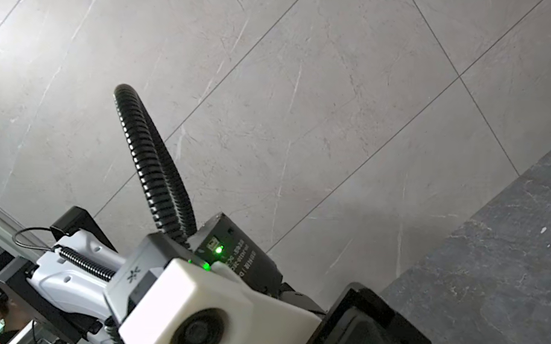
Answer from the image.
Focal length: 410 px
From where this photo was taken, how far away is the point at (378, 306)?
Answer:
18 centimetres.
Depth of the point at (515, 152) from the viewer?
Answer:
The camera is 69 centimetres from the point at (515, 152).
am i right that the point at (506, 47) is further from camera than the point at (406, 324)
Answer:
yep
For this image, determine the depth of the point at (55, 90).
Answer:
About 72 centimetres from the camera.
